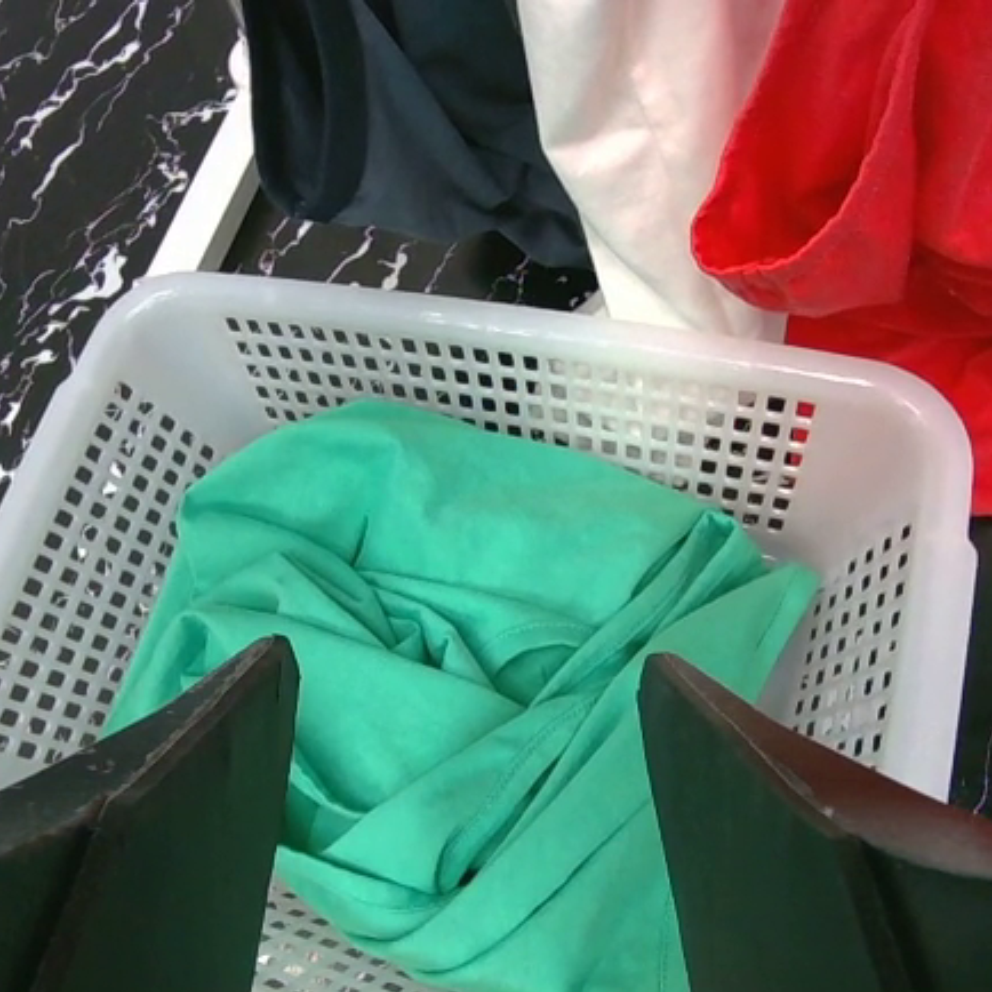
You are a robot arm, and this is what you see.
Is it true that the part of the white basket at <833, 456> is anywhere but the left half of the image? yes
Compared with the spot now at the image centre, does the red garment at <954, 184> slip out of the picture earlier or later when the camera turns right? later
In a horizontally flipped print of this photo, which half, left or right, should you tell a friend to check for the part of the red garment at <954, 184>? left
